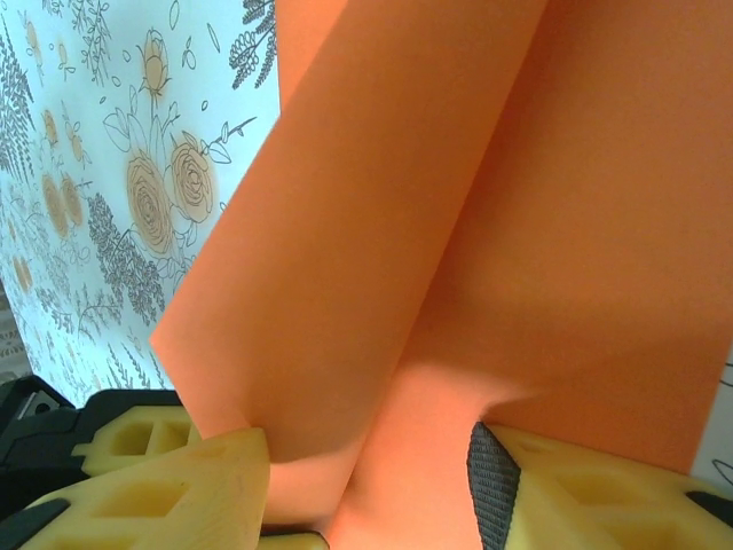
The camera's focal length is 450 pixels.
> What is the distance between the camera and the surface at <187, 132>? Use inches.
5.6 in
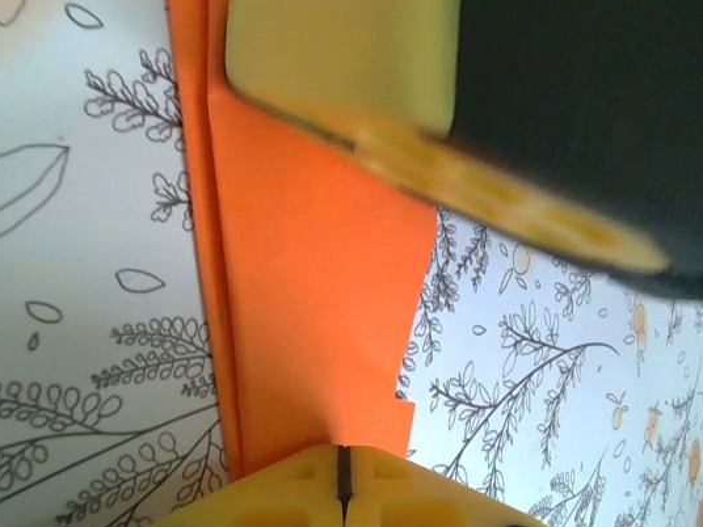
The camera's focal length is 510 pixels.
> What is the distance between the camera and the surface at <551, 306>? Use inches.
6.2 in
